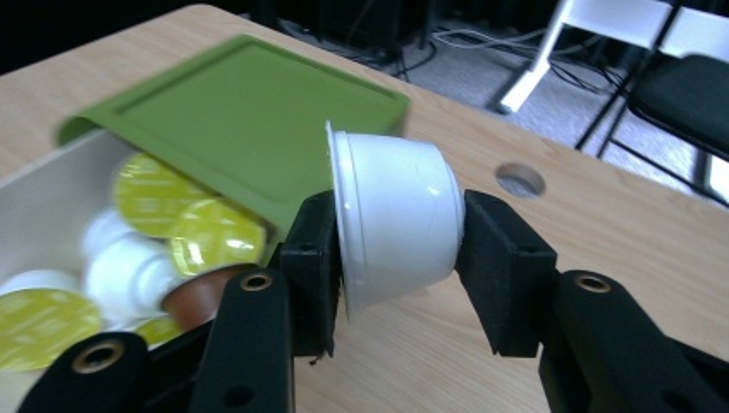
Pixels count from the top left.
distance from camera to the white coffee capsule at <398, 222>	8.8cm.
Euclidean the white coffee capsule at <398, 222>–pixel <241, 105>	16.3cm.
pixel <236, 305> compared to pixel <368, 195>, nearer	Pixel <236, 305>.
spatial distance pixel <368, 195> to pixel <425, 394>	19.8cm.
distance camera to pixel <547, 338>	7.2cm.
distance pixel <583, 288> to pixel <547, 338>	1.3cm.
